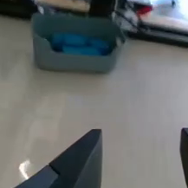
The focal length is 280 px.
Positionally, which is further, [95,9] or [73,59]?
[95,9]

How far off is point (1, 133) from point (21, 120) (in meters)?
0.03

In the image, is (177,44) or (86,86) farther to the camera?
(177,44)

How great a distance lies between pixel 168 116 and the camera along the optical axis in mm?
425

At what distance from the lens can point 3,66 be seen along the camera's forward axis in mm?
464

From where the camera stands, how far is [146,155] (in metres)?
0.36

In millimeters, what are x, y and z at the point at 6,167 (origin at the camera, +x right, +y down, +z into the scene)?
(-93, 79, 312)

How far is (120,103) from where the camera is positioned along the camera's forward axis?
43.2 cm

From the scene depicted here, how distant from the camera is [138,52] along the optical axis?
58.5 cm

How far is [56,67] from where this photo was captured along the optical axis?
0.47 m

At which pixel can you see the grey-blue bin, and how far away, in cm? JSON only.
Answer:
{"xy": [78, 60], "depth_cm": 46.3}

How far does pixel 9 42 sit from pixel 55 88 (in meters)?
0.16

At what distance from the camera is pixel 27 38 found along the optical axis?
1.822 ft

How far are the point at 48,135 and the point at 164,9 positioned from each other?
3.09m

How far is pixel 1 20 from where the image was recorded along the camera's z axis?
60.1cm

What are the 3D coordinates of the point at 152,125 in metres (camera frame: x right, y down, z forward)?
(0.084, 0.045, 0.404)

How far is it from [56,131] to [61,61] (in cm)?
13.5

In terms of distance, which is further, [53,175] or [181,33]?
[181,33]
